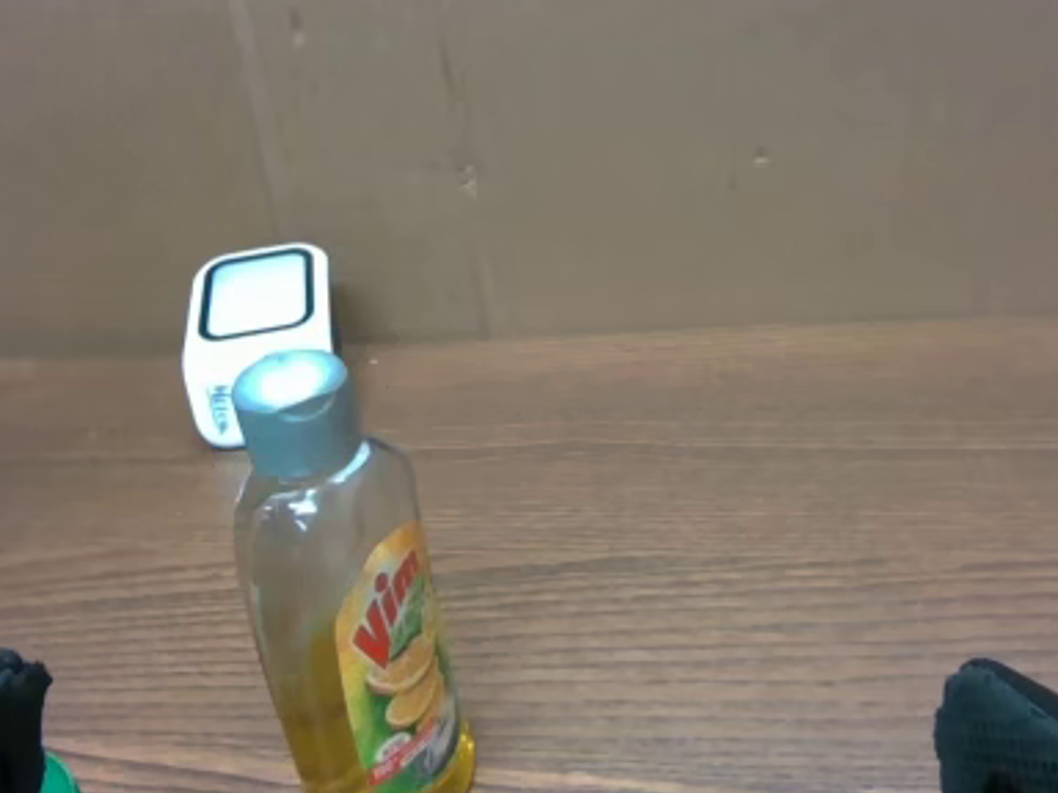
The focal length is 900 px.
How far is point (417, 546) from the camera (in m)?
0.261
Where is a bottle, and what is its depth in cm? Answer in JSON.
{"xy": [329, 530], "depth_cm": 24.0}
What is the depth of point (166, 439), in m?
0.576
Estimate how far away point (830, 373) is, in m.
0.537
